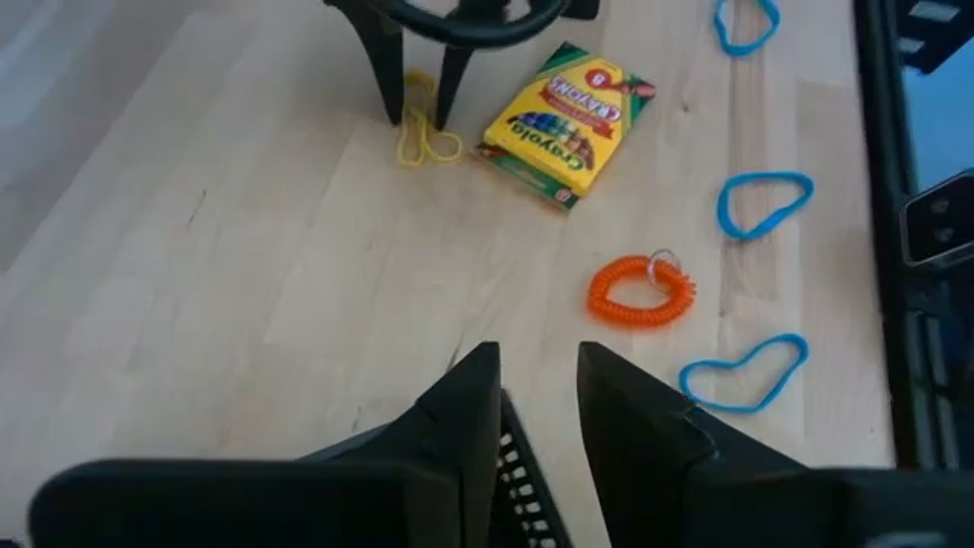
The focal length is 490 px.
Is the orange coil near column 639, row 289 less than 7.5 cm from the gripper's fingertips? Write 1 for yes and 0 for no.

0

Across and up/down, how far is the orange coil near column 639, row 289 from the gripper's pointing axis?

right: 7.2 cm and down: 4.4 cm

